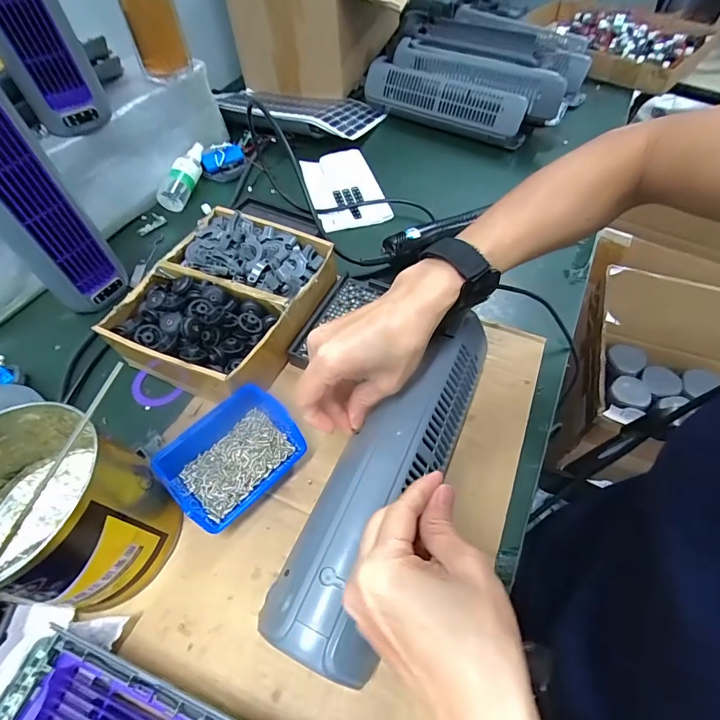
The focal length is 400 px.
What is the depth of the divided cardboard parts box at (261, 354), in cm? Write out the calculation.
Endpoints: (160, 378), (305, 233)
Real size ≈ 22.9 cm
Size in pixels = √((305 - 160)² + (378 - 233)²) = 205 px
Depth = focal length × real size / size in pixels = 400 × 22.9 / 205 = 44.7 cm
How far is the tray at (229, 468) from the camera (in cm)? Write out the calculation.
Endpoints: (174, 501), (288, 411)
Real size ≈ 13.0 cm
Size in pixels = √((288 - 174)² + (501 - 411)²) = 145 px
Depth = focal length × real size / size in pixels = 400 × 13.0 / 145 = 35.9 cm
